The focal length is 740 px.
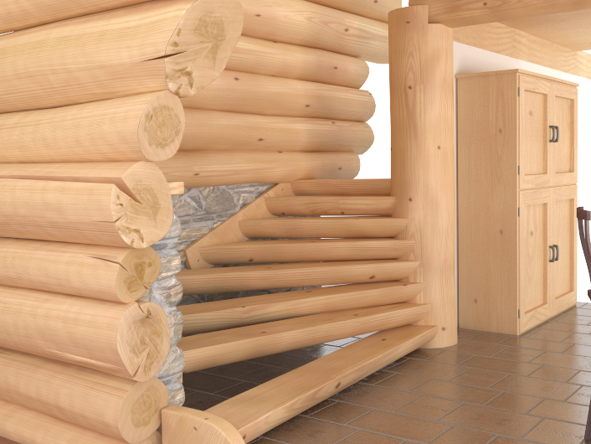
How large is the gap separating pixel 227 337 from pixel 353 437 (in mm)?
1084

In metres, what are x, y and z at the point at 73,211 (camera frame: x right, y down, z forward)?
(-1.17, -0.06, 3.87)

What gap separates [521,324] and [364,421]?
283cm

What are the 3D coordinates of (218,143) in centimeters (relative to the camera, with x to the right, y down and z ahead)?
(-64, -66, 620)

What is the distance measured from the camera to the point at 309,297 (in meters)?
5.76

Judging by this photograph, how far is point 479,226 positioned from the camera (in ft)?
23.0

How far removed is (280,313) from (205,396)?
875mm

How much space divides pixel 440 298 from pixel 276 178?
1820 mm

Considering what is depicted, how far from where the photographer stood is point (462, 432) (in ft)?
14.5

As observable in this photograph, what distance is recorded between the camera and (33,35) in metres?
4.23

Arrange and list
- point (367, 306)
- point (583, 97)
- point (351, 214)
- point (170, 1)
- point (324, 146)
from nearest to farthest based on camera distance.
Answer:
point (170, 1), point (367, 306), point (351, 214), point (324, 146), point (583, 97)

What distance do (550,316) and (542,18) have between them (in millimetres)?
3034

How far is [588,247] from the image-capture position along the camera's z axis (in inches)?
154

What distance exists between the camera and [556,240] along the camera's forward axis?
7.79 meters

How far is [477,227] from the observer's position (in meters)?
7.02

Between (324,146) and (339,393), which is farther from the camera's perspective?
(324,146)

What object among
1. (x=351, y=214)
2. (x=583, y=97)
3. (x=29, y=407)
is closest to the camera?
(x=29, y=407)

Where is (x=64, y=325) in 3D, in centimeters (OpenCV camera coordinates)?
(-126, 56, 401)

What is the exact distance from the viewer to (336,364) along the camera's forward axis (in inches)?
205

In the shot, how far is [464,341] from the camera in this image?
6668 millimetres

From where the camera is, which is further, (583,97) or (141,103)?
(583,97)

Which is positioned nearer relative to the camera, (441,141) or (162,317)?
(162,317)

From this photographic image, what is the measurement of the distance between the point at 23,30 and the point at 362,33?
13.9 feet
